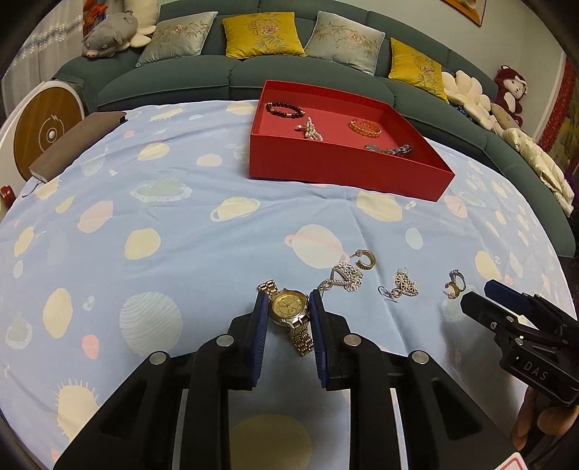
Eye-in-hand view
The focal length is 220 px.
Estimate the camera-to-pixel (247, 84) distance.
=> About 70.2 cm.
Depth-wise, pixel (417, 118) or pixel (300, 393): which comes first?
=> It looks like pixel (300, 393) is nearer.
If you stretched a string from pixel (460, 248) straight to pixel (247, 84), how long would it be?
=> My estimate is 87.4 cm.
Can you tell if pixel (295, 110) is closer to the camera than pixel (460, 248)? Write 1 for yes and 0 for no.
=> 0
